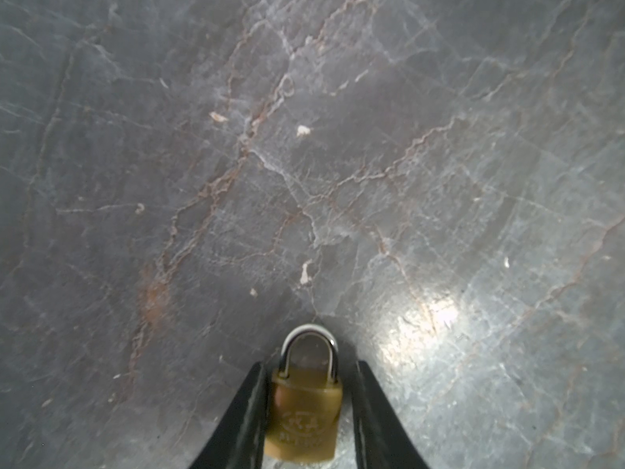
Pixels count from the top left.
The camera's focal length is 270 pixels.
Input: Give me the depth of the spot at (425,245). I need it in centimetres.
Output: 9.6
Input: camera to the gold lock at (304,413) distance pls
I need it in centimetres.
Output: 8.9
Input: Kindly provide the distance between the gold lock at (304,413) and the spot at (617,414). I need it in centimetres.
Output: 11.7
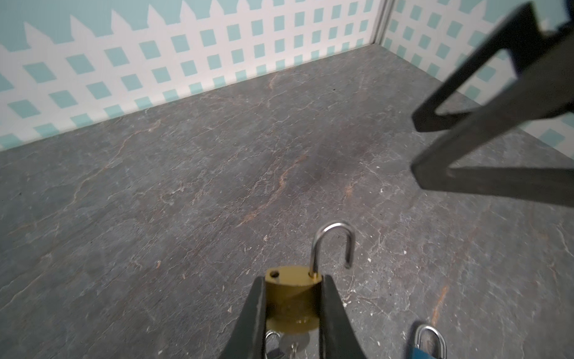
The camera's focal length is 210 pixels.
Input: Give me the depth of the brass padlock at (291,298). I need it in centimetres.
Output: 8.9
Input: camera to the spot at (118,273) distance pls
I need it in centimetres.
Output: 27.5
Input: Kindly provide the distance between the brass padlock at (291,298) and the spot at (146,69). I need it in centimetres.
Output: 53.9
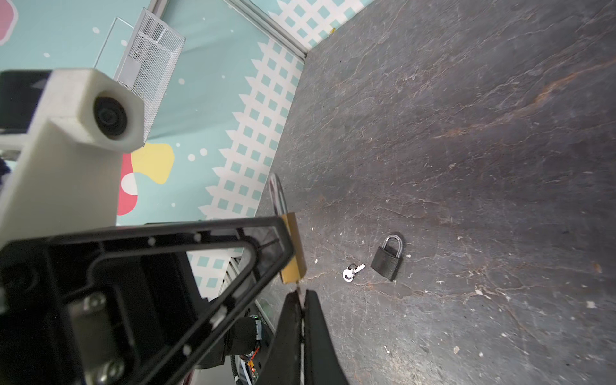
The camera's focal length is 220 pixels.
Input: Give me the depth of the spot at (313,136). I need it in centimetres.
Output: 53.4
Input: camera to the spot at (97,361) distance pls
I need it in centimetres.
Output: 6.9
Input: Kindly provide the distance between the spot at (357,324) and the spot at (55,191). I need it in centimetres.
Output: 31.8
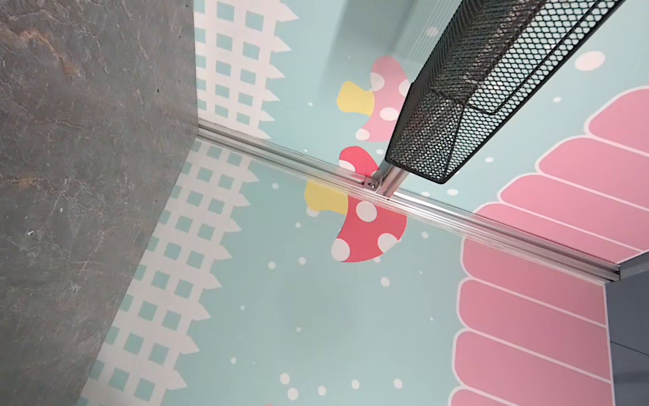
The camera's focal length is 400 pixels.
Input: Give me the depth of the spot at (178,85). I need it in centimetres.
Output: 62.4
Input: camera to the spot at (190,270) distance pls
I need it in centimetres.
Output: 77.1
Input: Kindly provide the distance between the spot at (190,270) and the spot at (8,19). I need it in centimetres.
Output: 59.1
